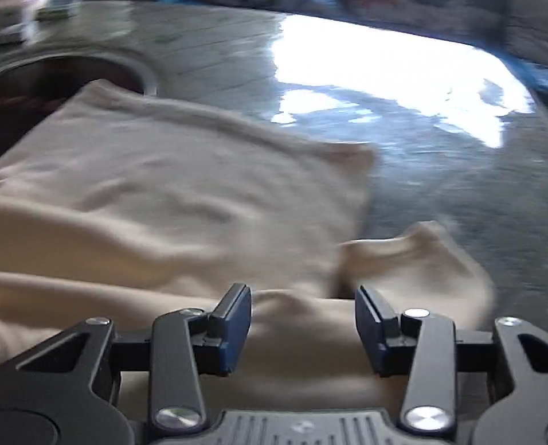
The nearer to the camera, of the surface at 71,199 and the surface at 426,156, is the surface at 71,199.
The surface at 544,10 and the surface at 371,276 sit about 223.5 centimetres from each other.
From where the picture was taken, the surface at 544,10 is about 166.7 centimetres away.
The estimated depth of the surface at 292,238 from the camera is 27.8 centimetres.
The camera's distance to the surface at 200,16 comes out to 58.0 centimetres.
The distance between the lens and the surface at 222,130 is 36.2 centimetres.
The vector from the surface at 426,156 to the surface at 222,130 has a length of 18.7 centimetres.
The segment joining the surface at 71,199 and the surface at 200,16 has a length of 41.9 centimetres.
